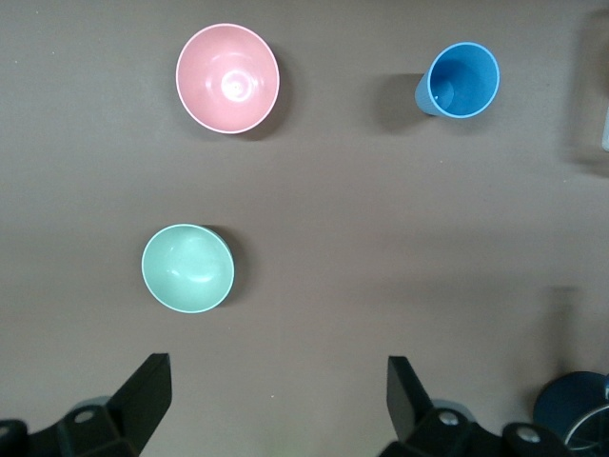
<question>Exceeds 19 centimetres in width: the bowl located at (226, 71)?</question>
<answer>No.</answer>
